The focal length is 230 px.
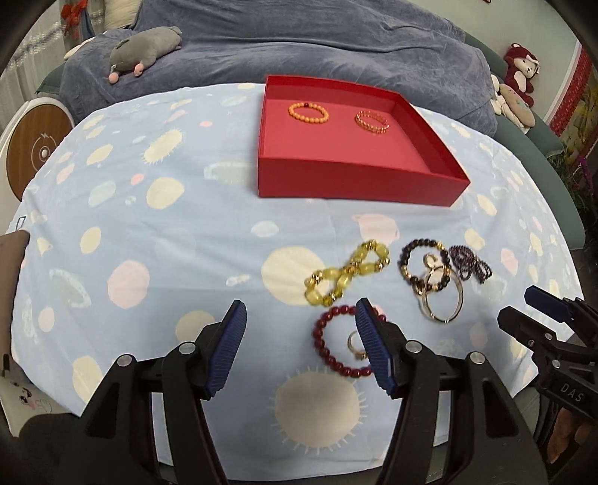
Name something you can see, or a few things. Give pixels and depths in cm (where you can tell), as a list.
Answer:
- shallow red cardboard tray [358, 182]: 20.7 cm
- dark red beaded bracelet [329, 348]

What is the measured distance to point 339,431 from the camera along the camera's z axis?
12.0 centimetres

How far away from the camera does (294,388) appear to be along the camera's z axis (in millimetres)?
136

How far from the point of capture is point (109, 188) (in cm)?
20.5

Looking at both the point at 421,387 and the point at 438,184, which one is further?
the point at 438,184

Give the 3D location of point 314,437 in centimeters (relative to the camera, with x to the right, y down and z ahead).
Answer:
(1.0, 13.5, 11.7)

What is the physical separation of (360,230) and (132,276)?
21.2 centimetres

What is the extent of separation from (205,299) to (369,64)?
3.493ft

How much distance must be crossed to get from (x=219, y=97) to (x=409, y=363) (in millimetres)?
443

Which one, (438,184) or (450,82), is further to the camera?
(450,82)

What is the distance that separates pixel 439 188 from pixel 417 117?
16.2 centimetres

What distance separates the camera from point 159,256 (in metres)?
0.173

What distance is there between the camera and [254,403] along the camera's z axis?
12.7 centimetres

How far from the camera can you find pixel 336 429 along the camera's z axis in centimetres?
12.1

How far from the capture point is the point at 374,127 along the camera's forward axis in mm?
309

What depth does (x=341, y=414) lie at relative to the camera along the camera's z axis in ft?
0.419

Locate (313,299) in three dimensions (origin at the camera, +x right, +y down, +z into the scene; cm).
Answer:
(1.0, 4.3, 17.0)

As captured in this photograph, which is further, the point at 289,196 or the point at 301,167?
the point at 289,196
